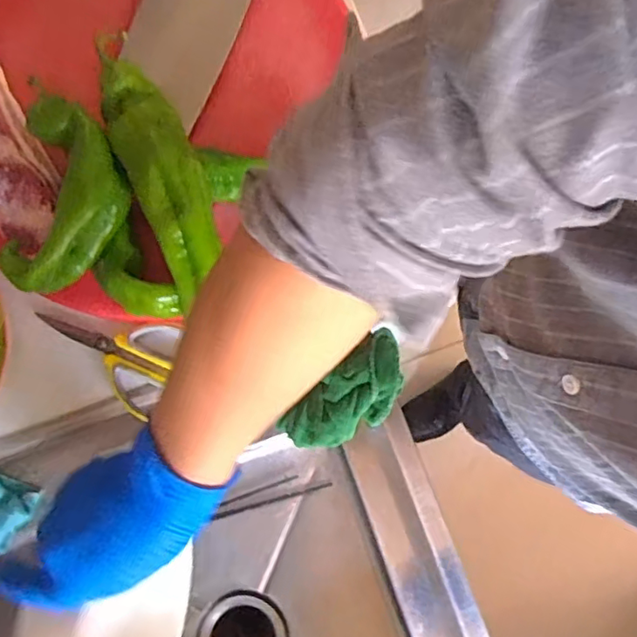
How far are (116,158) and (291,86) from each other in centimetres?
19.0

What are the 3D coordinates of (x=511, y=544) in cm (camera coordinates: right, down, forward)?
(49.4, 57.6, 147.9)

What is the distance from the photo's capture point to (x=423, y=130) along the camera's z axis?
181 millimetres

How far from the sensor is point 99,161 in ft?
1.457

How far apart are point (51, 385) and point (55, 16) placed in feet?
1.234

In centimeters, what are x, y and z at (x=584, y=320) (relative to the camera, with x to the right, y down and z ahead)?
(14.9, 0.1, 32.0)

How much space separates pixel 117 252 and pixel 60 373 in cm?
18.3

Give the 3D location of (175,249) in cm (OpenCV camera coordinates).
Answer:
(-11.2, -5.5, 44.9)

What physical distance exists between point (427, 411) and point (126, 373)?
90.6 centimetres

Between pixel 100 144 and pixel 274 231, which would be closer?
pixel 274 231

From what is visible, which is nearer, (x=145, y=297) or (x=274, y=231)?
(x=274, y=231)

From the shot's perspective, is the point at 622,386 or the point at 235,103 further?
the point at 235,103

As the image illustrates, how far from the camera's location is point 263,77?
1.794ft

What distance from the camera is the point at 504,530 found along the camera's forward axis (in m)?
1.492

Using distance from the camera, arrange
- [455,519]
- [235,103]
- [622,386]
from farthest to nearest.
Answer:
[455,519] → [235,103] → [622,386]

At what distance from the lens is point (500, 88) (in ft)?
0.510

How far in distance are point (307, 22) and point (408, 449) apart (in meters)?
0.439

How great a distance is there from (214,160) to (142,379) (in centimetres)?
20.7

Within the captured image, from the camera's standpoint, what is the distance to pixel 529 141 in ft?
0.560

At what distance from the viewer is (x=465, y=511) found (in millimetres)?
1507

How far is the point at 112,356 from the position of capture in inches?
20.73

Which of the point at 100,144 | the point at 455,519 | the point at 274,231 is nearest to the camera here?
the point at 274,231

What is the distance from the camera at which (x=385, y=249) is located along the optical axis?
0.730ft
